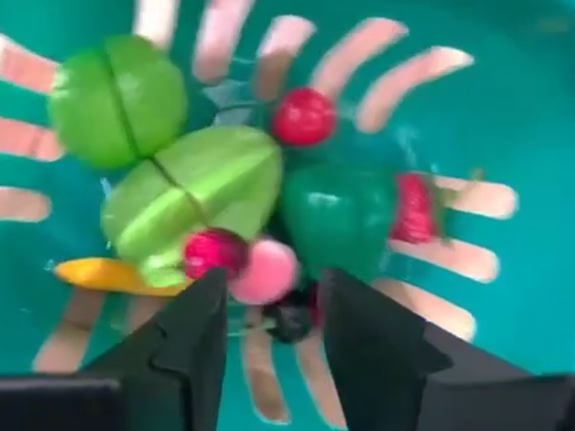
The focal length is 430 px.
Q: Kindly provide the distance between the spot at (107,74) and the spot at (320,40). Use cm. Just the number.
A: 8.3
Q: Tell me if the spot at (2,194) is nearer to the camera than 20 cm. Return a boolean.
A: True
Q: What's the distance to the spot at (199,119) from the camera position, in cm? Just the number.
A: 18.7
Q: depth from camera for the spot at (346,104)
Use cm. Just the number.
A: 19.9
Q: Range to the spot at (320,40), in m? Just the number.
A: 0.172
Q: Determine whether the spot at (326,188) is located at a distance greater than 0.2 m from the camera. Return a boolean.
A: False
